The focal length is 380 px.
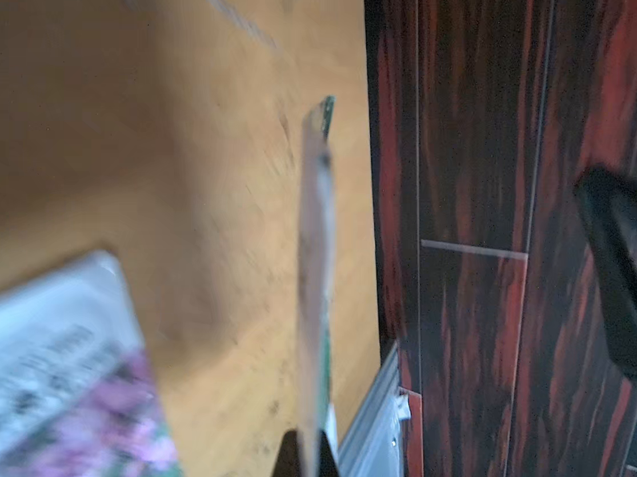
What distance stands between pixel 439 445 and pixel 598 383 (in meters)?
0.237

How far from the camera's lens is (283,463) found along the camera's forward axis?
0.267 feet

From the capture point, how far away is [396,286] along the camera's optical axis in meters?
0.503

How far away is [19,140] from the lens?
119mm

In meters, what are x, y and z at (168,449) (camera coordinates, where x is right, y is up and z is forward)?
(-0.076, -0.100, 0.192)

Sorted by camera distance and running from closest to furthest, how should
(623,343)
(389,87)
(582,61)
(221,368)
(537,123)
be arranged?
(623,343)
(221,368)
(582,61)
(537,123)
(389,87)

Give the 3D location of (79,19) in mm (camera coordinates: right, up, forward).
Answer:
(-86, 74, 132)

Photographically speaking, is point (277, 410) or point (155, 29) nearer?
point (155, 29)

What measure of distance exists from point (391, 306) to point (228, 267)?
342mm

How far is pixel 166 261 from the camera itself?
178 mm

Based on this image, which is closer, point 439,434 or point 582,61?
point 582,61

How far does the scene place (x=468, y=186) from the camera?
0.417 metres

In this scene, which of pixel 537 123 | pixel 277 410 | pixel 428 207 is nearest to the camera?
pixel 277 410

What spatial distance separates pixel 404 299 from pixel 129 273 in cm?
39.9

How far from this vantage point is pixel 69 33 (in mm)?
129

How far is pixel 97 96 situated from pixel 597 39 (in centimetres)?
37.8

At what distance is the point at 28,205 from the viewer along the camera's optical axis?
124mm

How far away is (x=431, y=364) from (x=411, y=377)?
40 mm

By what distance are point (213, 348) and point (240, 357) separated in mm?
27

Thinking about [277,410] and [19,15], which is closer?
[19,15]

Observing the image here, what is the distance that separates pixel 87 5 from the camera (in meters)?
0.133

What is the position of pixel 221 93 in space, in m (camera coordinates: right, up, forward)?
(-0.051, 0.072, 0.199)

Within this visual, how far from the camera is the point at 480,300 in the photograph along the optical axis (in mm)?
460
